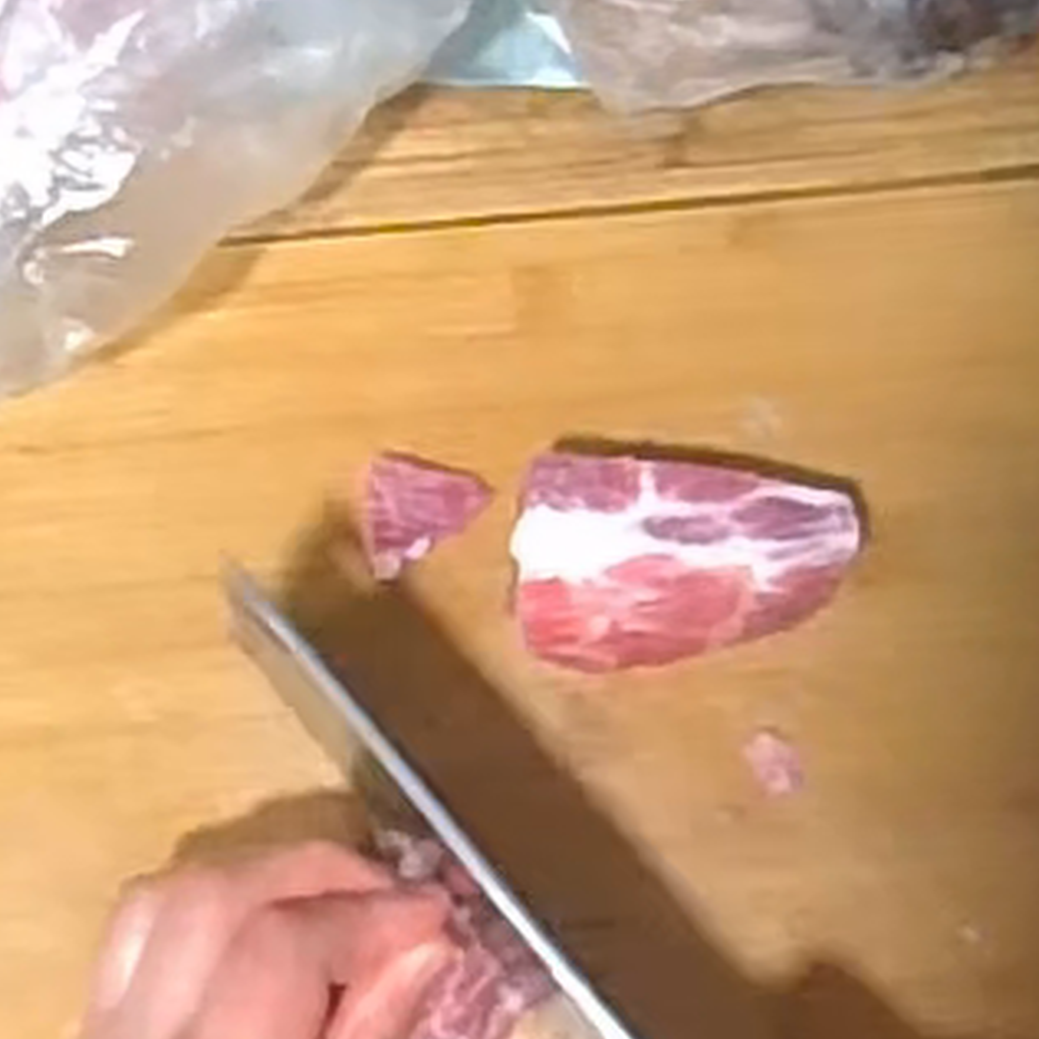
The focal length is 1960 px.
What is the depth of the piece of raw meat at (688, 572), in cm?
48.4
